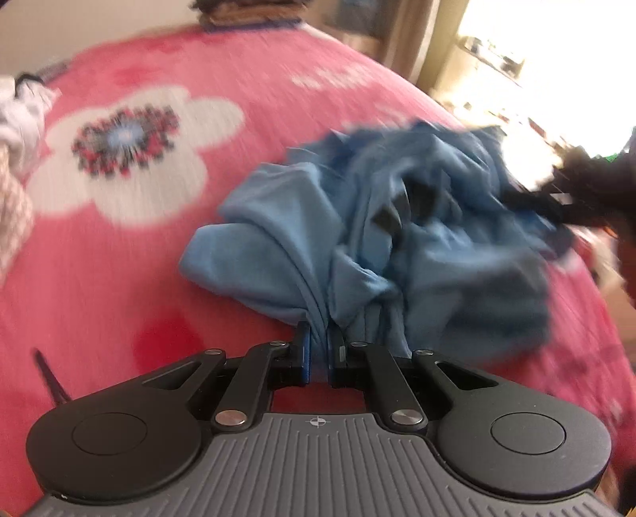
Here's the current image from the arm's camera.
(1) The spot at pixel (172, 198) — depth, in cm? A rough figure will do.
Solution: About 20 centimetres.
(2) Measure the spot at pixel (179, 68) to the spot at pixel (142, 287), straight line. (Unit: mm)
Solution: 369 millimetres
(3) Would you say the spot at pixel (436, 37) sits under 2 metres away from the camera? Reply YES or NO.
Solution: YES
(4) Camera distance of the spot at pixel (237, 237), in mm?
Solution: I'd say 149 millimetres.
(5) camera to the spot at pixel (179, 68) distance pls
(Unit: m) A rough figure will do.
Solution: That's 0.34 metres.
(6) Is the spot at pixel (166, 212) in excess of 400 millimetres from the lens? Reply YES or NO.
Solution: NO
